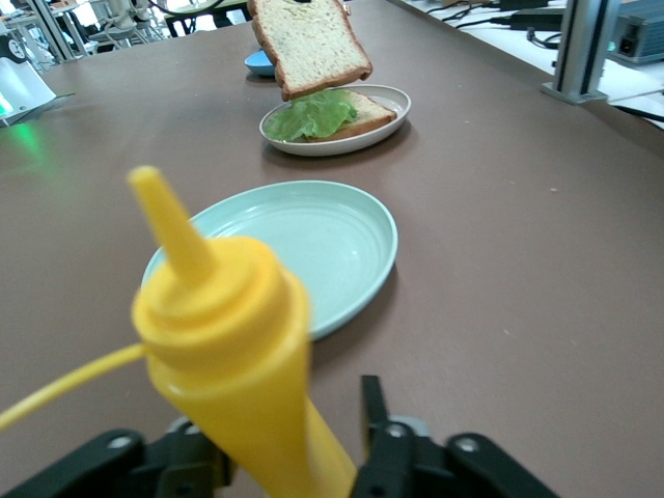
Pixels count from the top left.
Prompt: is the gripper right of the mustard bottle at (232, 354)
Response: Yes

